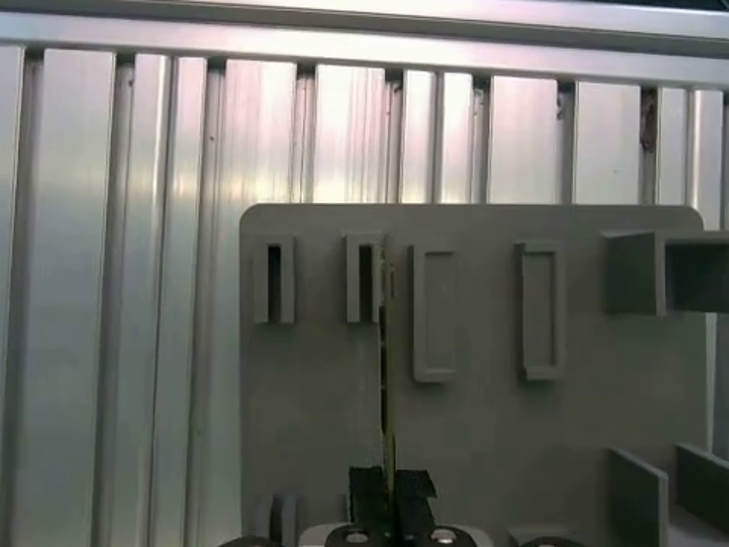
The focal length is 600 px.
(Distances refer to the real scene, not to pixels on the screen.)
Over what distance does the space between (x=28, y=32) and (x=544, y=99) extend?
0.231 m

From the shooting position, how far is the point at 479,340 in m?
0.262

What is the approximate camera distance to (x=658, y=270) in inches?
9.12

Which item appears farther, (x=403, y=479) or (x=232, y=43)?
(x=232, y=43)

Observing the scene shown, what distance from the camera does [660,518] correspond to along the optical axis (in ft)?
0.749

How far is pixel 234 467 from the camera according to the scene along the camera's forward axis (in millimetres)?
261

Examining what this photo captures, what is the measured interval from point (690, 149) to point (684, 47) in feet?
0.158

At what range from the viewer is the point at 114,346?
259 millimetres

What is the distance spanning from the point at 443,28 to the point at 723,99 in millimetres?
137

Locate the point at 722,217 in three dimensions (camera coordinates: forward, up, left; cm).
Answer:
(28.3, 2.6, -16.7)

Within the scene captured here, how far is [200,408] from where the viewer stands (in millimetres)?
262

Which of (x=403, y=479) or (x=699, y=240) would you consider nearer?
(x=403, y=479)

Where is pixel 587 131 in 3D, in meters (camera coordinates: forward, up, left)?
(0.275, 0.065, -0.102)

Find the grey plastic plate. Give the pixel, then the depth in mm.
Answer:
(499, 434), 263 mm

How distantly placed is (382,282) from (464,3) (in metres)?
0.133

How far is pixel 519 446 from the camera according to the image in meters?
0.263

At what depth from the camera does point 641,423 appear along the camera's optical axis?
268 millimetres
